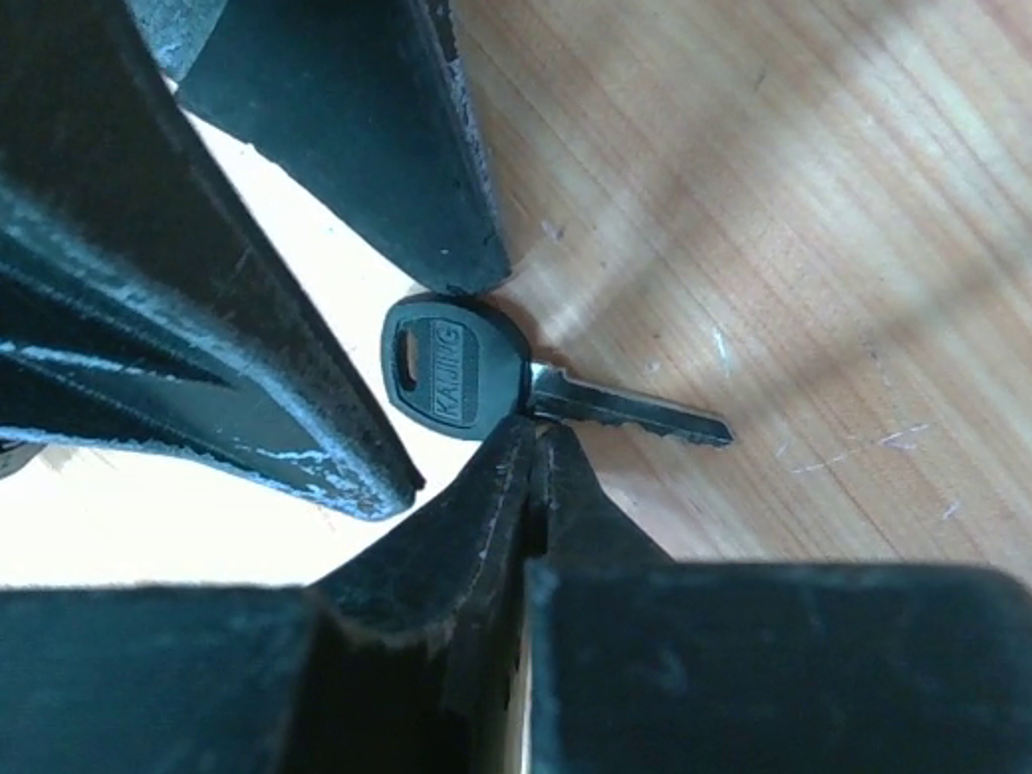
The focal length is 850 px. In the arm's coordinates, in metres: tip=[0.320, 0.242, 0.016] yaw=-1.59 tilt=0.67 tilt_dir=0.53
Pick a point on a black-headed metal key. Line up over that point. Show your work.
Black-headed metal key: at (465, 378)
Spot straight below the gripper: (545, 427)
Gap right in the picture ≈ -0.012 m
Gap up in the picture ≈ 0.010 m
Picture right, in the arm's axes = (cos(yaw), sin(yaw)) = (cos(-1.59), sin(-1.59)) = (-0.019, -1.000)
Picture up, in the arm's axes = (-sin(yaw), cos(yaw)) = (1.000, -0.019)
Move = gap right · picture right + gap up · picture up = -0.012 · (-0.019, -1.000) + 0.010 · (1.000, -0.019) = (0.010, 0.012) m
Target = tip + move = (0.320, 0.242) + (0.010, 0.012) = (0.330, 0.254) m
Distance to move = √(0.010² + 0.012²) = 0.016 m
Lined up to begin with (within 0.02 m)? 0.016 < 0.02, so yes
